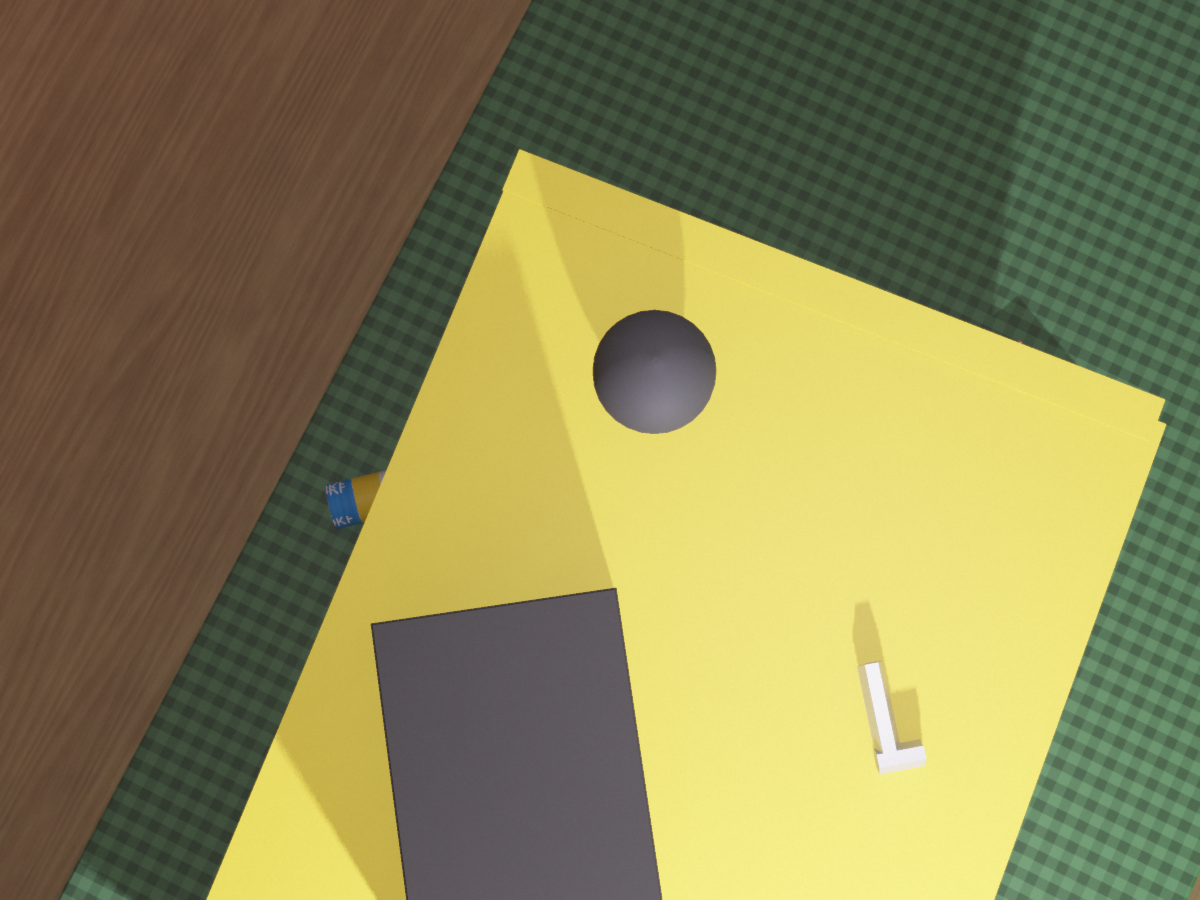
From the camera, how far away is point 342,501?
106.6 centimetres

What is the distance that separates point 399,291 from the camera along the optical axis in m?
1.109

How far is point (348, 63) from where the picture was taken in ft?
5.764

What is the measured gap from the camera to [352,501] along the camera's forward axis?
41.97 inches

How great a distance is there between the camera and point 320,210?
1.737 m

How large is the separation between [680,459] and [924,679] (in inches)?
4.66

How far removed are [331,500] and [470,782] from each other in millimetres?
444

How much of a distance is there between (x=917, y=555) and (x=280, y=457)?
1.091 metres

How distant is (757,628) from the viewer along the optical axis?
2.256 ft

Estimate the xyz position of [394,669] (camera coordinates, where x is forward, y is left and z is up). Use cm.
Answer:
(64.9, 7.0, -7.5)

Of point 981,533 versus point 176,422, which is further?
point 176,422

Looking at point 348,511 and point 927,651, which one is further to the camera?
point 348,511

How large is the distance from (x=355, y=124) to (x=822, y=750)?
1.182 m

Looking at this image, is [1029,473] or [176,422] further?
[176,422]

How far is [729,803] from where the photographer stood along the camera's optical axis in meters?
0.679

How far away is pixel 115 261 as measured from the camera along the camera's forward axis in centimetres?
173.1

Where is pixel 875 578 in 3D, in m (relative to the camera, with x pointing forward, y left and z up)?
(0.690, -0.100, -0.047)
